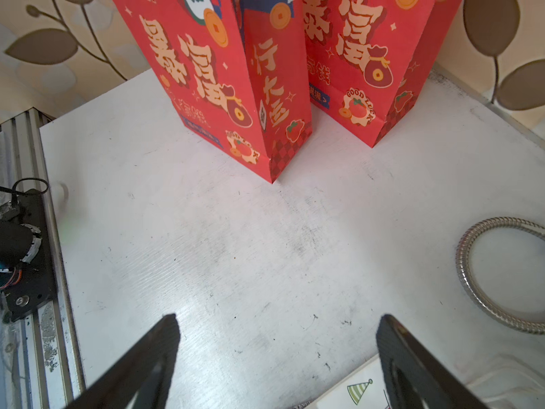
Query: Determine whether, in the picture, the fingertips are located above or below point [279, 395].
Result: above
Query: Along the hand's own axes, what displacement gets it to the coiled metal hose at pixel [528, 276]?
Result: 29.6 cm right, then 10.9 cm down, then 14.5 cm forward
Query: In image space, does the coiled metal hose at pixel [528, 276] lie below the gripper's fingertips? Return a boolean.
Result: false
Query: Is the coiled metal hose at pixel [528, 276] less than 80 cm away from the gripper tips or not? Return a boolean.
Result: true
